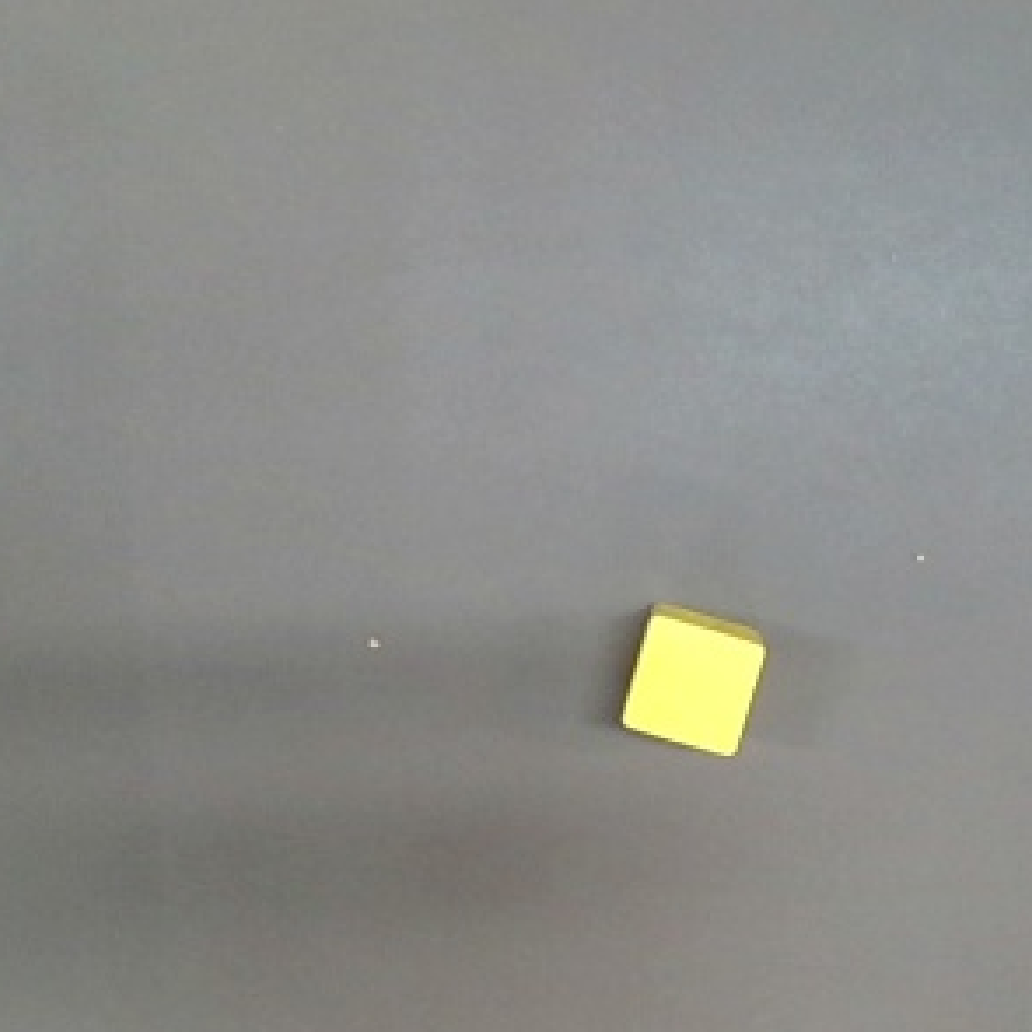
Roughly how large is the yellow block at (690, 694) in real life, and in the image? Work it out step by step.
Actual span ~ 5.5 cm
Opposite edges: (677, 743), (713, 616)
Span in pixels = sqrt((713 - 677)**2 + (743 - 616)**2) = 132 px
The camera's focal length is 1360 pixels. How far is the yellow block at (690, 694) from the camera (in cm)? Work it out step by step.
Depth = focal length * actual span / span in pixels = 1360 * 5.5 / 132 = 56.7 cm
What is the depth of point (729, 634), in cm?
56.0
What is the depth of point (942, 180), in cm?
57.4
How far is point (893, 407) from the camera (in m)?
0.588
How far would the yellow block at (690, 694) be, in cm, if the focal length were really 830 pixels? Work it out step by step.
Depth = focal length * actual span / span in pixels = 830 * 5.5 / 132 = 34.6 cm
